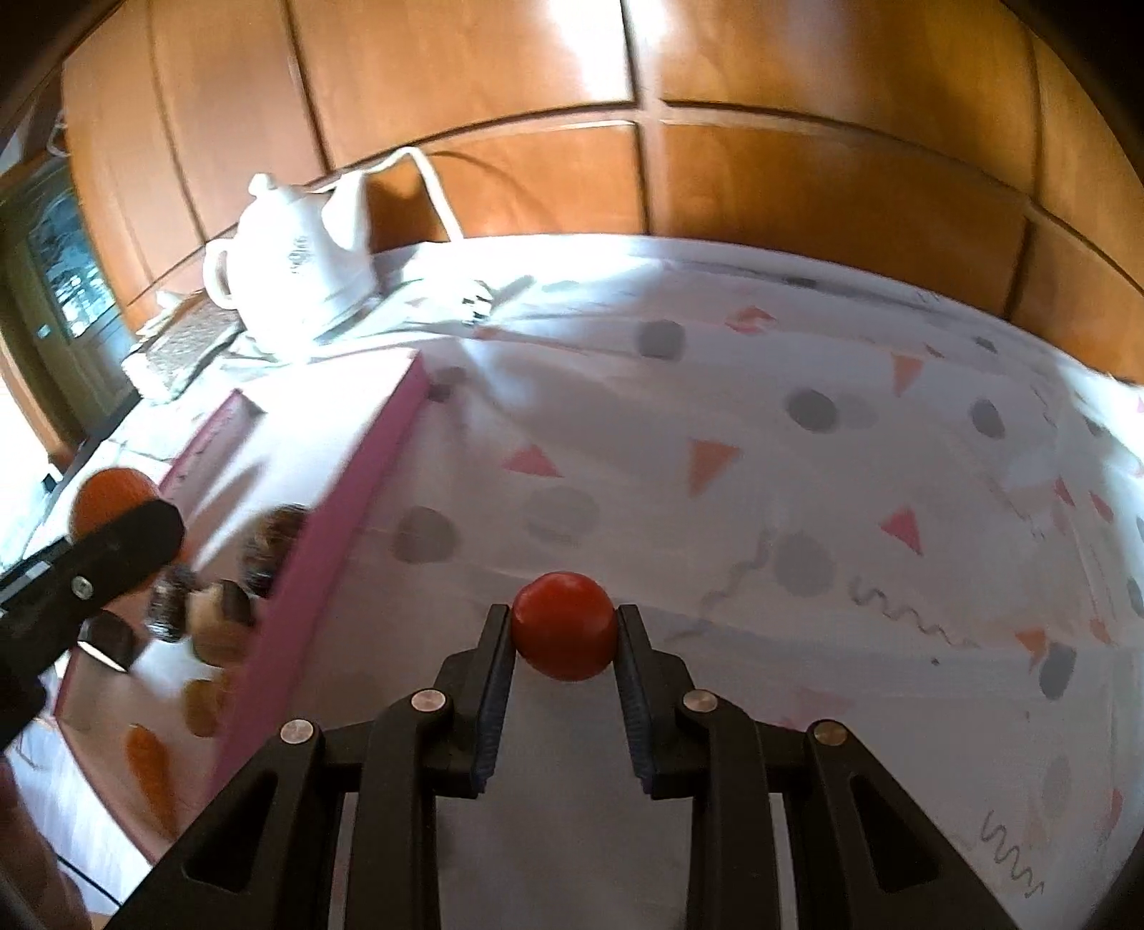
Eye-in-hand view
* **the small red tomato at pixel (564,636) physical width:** 28 mm
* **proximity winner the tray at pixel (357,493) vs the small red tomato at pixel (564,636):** The small red tomato
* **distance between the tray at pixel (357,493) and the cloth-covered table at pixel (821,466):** 224 mm
